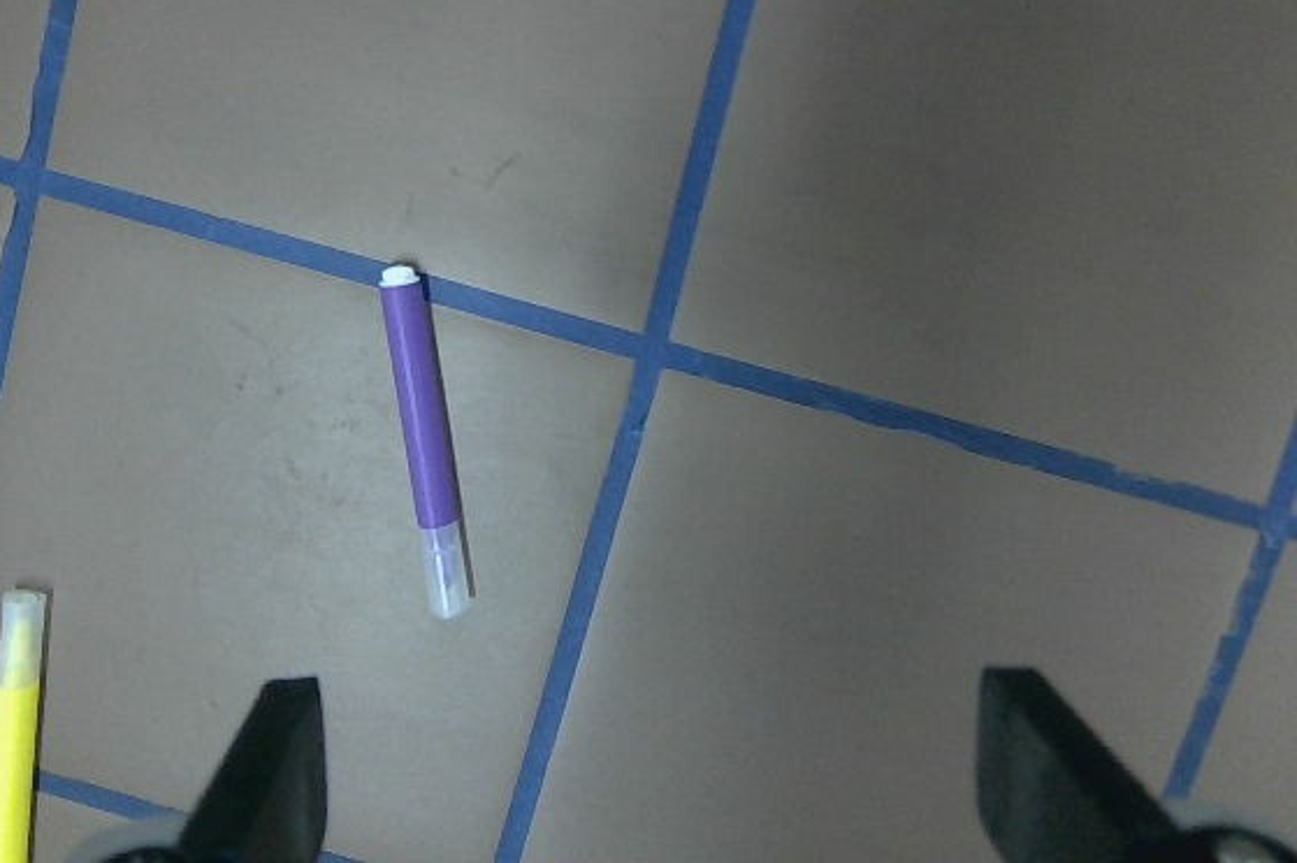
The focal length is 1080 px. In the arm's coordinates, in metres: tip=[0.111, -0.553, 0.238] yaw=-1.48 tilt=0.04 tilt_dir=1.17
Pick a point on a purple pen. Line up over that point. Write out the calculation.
Purple pen: at (402, 295)
Going straight down, the gripper lands at: (622, 400)
Error right in the picture: about -0.079 m
Error up in the picture: about 0.042 m
Picture right, in the arm's axes = (cos(yaw), sin(yaw)) = (cos(-1.48), sin(-1.48)) = (0.091, -0.996)
Picture up, in the arm's axes = (-sin(yaw), cos(yaw)) = (0.996, 0.091)
Move = error right * picture right + error up * picture up = -0.079 * (0.091, -0.996) + 0.042 * (0.996, 0.091) = (0.035, 0.083) m
New position = tip + move = (0.111, -0.553) + (0.035, 0.083) = (0.146, -0.470) m
Length of the move = sqrt(0.035^2 + 0.083^2) = 0.090 m
Lined up to begin with (within 0.02 m)? 0.090 >= 0.02, so no
